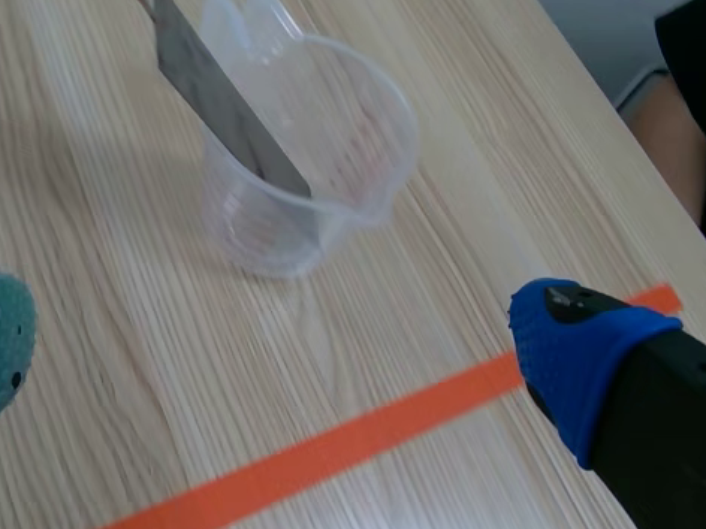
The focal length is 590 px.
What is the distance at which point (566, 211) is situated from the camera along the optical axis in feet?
1.305

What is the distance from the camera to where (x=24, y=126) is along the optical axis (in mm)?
288

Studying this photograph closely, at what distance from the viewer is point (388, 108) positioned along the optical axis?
0.269 meters

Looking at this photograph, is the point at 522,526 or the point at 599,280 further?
the point at 599,280

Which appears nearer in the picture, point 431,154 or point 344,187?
point 344,187

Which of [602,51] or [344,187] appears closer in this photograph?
[344,187]

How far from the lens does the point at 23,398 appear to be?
23.3 cm

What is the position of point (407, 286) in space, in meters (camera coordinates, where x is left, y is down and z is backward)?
(-0.030, 0.012, -0.326)

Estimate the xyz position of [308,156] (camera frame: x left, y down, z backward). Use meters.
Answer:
(0.024, -0.059, -0.320)

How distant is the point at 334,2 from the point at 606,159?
8.92 inches

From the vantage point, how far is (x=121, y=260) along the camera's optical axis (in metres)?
0.275

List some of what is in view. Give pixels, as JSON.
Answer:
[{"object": "clear beaker", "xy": [289, 220]}]

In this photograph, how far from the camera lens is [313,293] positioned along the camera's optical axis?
0.303 meters

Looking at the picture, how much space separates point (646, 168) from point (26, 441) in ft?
1.448

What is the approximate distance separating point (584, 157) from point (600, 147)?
24mm

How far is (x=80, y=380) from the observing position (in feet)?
0.801

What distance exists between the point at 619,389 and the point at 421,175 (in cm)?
28.8

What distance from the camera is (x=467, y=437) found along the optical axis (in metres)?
0.296
